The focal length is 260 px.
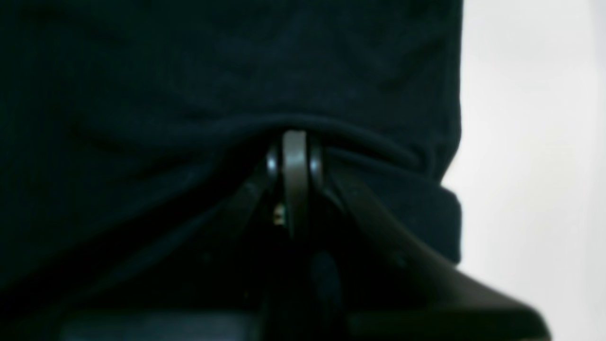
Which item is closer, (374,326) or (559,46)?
(374,326)

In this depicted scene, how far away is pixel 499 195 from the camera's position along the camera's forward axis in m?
0.124

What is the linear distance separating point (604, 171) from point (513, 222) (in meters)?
0.066

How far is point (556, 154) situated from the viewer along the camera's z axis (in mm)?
130

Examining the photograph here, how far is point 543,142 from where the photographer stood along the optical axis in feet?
0.422

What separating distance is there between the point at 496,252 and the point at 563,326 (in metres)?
0.058

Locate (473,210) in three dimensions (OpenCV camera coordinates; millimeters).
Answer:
(80, 19, 122)

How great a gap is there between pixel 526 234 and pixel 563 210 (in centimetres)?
2.6

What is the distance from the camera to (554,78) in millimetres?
130

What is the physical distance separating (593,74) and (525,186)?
0.076 m

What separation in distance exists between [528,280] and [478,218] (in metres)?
0.042

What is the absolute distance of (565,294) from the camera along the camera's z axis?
13.0 centimetres

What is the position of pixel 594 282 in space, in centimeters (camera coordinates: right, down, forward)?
(15.5, 5.9, 13.4)

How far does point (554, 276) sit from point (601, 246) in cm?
3.6

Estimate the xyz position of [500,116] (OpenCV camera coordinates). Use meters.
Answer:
(0.097, -0.027, 0.126)

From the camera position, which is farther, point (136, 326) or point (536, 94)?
point (536, 94)

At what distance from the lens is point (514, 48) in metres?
0.130

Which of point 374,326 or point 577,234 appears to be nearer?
point 374,326

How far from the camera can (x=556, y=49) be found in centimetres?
13.1

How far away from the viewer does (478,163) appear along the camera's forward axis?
0.123 meters

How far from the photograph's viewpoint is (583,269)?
5.24 inches
